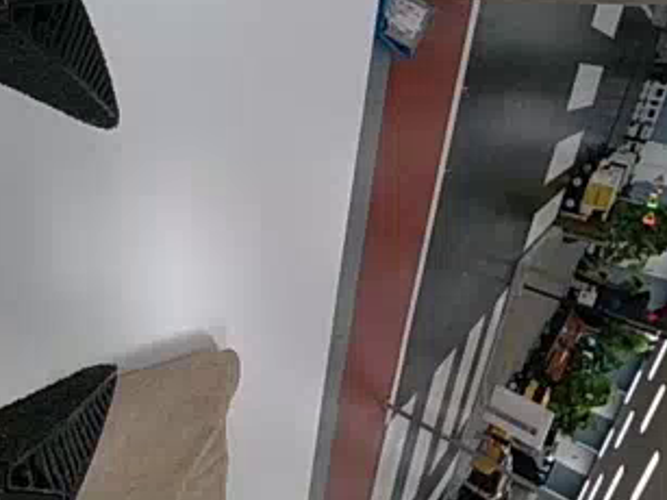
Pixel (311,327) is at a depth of 1.9 feet.
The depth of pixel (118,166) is 1.0 feet.
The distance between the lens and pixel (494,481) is 26.3 feet.
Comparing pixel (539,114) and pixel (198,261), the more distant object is pixel (539,114).
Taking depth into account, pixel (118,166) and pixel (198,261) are 0.4 feet apart.
